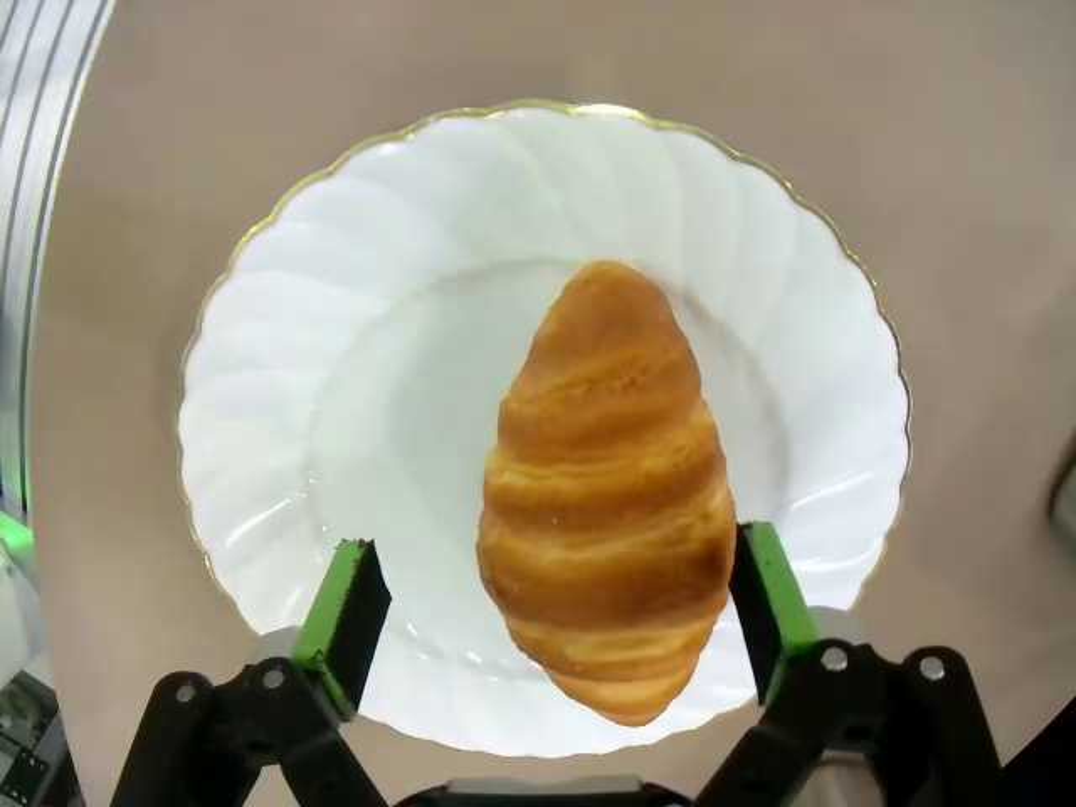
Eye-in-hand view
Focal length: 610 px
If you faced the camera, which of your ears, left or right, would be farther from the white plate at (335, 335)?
left
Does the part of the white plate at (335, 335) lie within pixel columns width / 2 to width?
no
